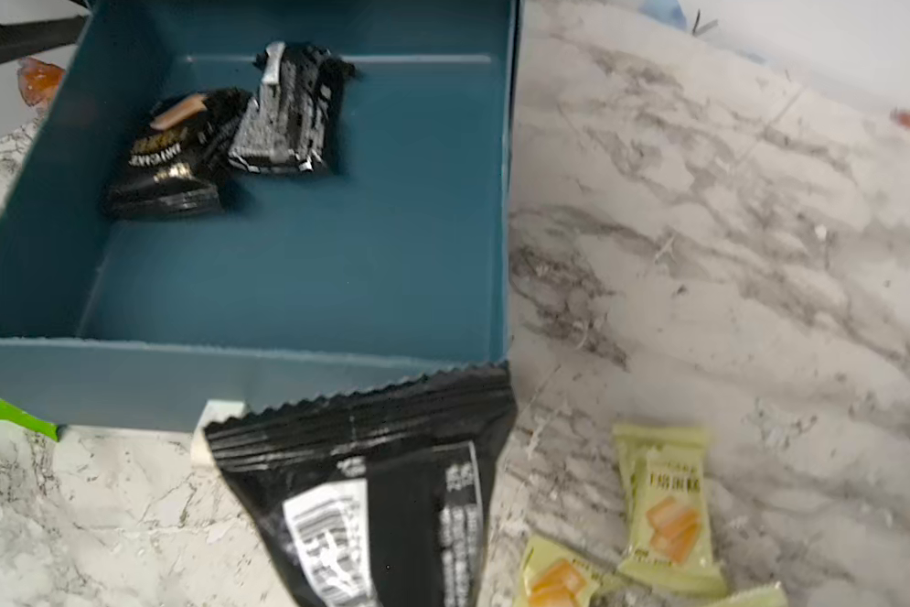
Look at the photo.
1. Does the black packet at [174, 169] fit in 7.2cm of space side to side? Write 1 for yes and 0 for no.
1
2. Tell me the distance between the camera and the black packet at [174, 169]. Reply in plain English.
I'd estimate 26.5cm.
